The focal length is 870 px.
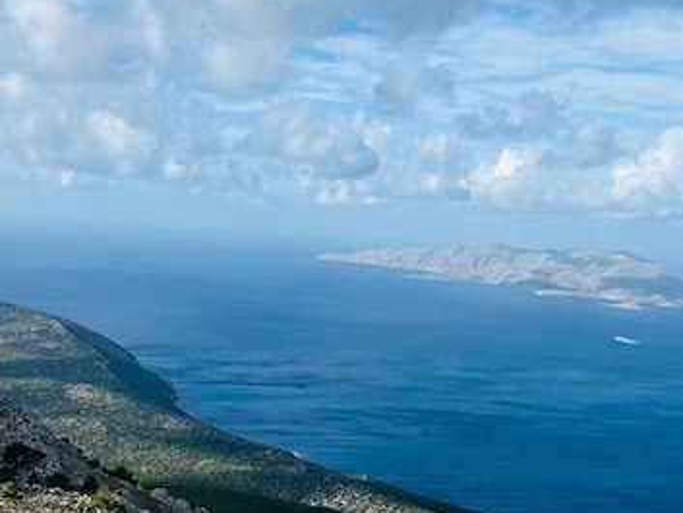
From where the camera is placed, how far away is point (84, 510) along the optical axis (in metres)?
48.6

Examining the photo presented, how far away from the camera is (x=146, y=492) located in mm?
72488

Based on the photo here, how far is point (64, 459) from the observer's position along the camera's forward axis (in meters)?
75.6

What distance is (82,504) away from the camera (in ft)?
165

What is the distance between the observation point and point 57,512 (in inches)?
1829
